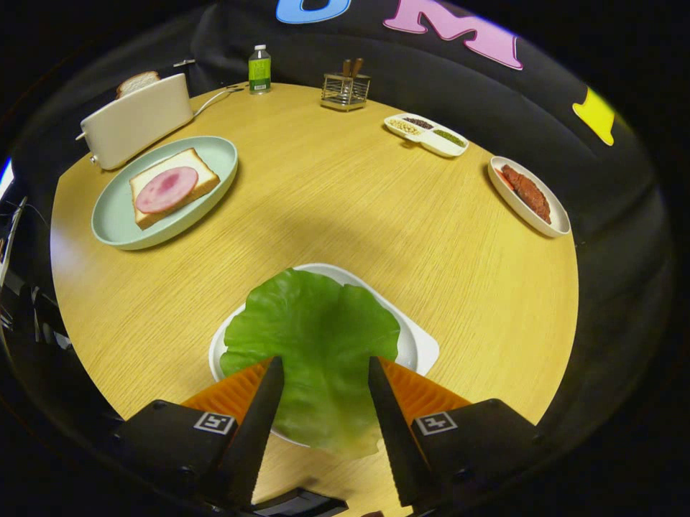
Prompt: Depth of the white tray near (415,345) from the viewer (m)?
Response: 0.180 meters

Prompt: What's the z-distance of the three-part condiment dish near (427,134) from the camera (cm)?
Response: 35.8 centimeters

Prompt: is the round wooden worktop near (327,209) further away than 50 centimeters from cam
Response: no

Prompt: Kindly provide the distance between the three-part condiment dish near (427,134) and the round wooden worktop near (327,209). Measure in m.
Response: 0.284 meters

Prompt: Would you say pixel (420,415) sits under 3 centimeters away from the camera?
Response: no

